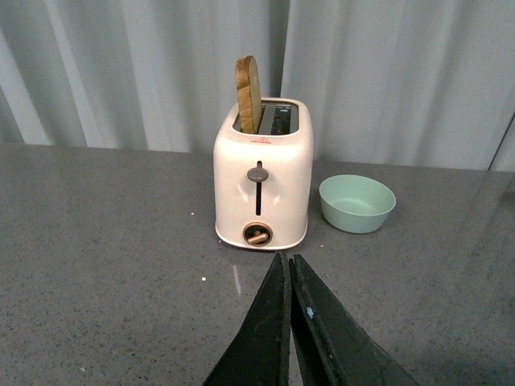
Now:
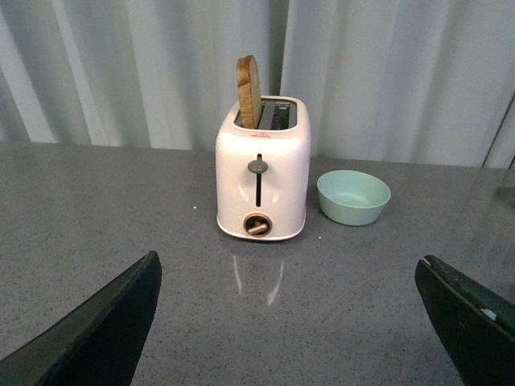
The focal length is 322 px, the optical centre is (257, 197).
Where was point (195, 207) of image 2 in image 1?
[192, 213]
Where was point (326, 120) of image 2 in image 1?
[328, 122]
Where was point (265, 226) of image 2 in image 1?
[266, 235]
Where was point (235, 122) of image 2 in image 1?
[234, 126]
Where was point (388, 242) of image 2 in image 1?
[393, 251]
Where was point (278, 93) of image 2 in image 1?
[279, 94]
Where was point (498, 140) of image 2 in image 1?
[505, 142]
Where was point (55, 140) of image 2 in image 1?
[50, 142]
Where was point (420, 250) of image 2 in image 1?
[427, 260]
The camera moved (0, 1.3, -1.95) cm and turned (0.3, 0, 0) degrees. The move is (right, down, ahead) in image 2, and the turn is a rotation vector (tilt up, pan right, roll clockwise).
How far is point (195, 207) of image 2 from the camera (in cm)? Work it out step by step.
Match in image 1: (192, 213)
Lens distortion: small
Corrected for the turn = (192, 213) rotated by (-0.3, 0, 0) degrees = (192, 215)
Shift in y = 215 - 207 = 8 px, too small to triangulate
Estimated depth ≈ 55.9 cm
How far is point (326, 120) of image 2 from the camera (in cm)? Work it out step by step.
Match in image 1: (328, 122)
Lens distortion: small
Corrected for the turn = (328, 122) rotated by (-0.3, 0, 0) degrees = (328, 124)
Shift in y = 124 - 120 = 4 px, too small to triangulate
Estimated depth ≈ 70.0 cm
